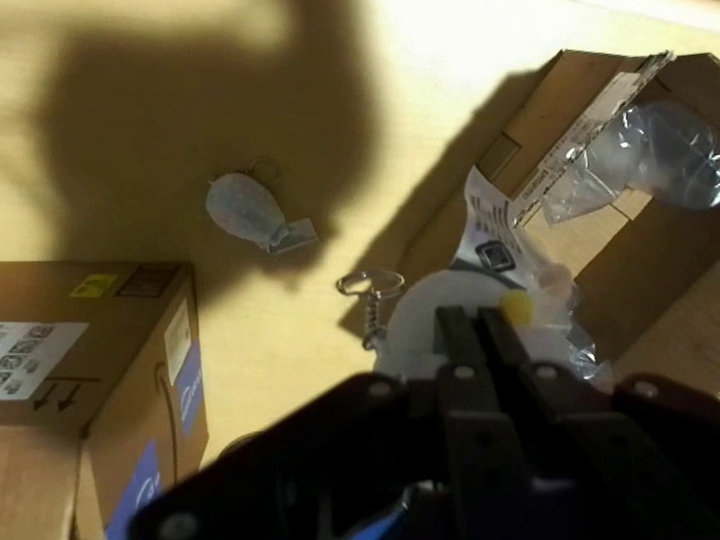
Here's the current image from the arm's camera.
Operator: What's the depth to the toy seen at (428, 300)?
Robot: Roughly 18.0cm.
Operator: If I'm looking through this camera, how far away is the spot at (493, 217)?
Robot: It's roughly 21.7cm from the lens.
Operator: How much farther into the scene does the spot at (74, 151) lie than the spot at (57, 448)?
Robot: 21.1cm farther.
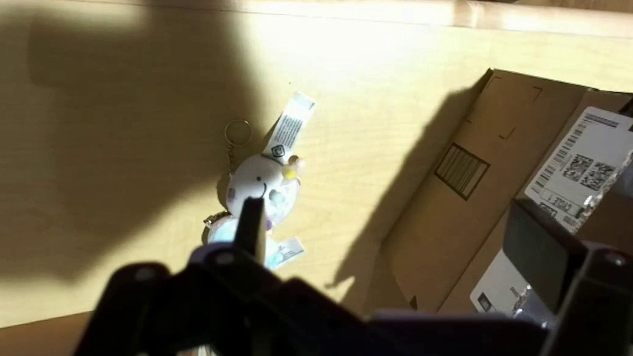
Operator: What's the depth to the spot at (549, 122)?
Robot: Roughly 35.9cm.
Operator: If I'm looking through this camera, how far away is the spot at (588, 153)?
Robot: It's roughly 30.6cm from the lens.
Operator: How much farther into the scene does the spot at (547, 50) lie than the spot at (220, 42)?
Robot: 6.5cm farther.
